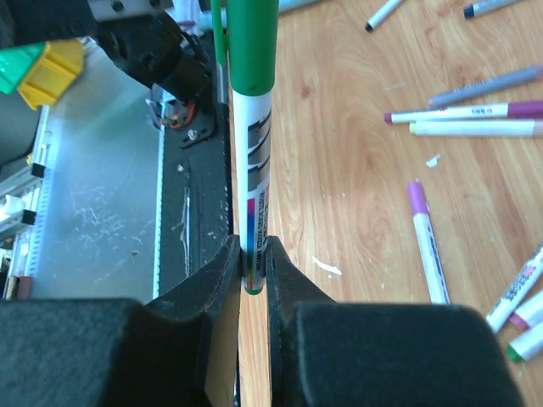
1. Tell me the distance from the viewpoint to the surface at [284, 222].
362 mm
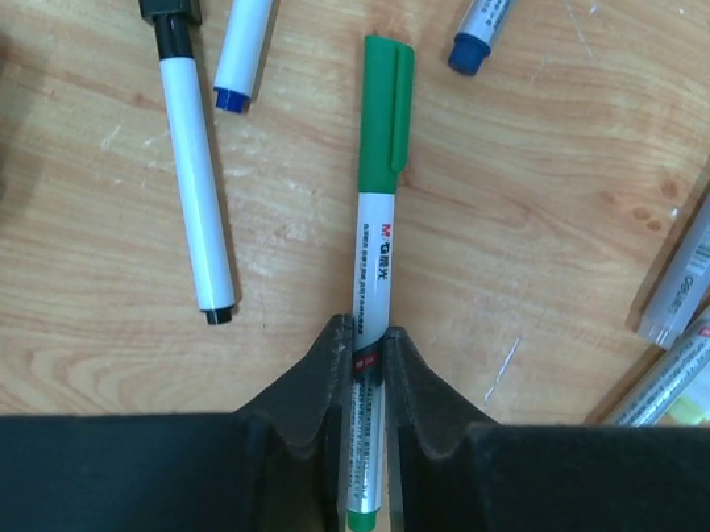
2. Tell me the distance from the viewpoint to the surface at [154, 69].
144 mm
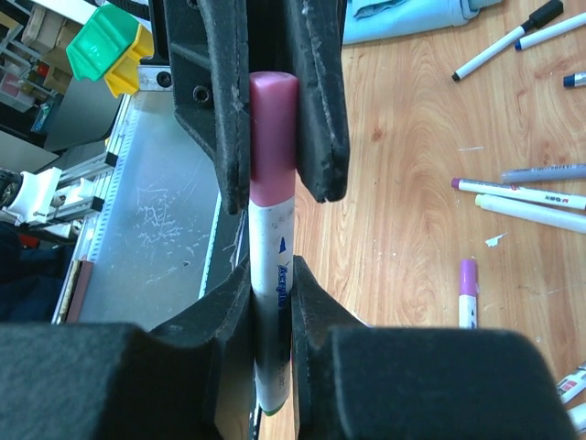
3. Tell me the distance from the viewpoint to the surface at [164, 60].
136 mm
